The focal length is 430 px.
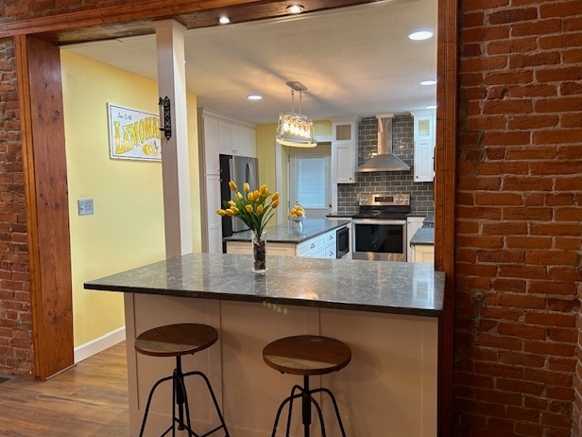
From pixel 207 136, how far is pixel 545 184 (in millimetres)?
4420

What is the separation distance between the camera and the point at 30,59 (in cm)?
282

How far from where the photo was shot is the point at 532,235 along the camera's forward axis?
1983mm

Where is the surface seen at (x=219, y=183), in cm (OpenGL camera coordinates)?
(-99, 49, -591)

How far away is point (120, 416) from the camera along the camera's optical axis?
2496 mm

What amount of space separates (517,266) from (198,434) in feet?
5.80

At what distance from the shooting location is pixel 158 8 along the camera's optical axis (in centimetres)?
241

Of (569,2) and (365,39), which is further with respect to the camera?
(365,39)

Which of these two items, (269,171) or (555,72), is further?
(269,171)

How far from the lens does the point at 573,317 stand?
195 cm

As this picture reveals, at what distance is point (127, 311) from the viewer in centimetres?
225

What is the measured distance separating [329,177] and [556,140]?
17.9ft

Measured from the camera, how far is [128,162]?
150 inches

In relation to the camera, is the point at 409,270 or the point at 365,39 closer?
the point at 409,270

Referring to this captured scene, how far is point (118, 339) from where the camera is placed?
3.72m

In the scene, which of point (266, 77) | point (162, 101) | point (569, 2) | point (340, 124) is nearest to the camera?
point (569, 2)

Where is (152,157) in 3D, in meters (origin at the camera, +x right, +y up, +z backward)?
(-1.33, 0.59, -4.11)

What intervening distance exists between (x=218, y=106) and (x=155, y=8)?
305 cm

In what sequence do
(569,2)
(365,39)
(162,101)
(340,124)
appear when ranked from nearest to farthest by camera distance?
(569,2), (162,101), (365,39), (340,124)

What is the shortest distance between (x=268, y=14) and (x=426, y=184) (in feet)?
15.3

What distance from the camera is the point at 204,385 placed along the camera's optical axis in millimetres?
2160

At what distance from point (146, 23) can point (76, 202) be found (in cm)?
152

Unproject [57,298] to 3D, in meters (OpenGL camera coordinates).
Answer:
(-1.67, -0.57, -3.04)
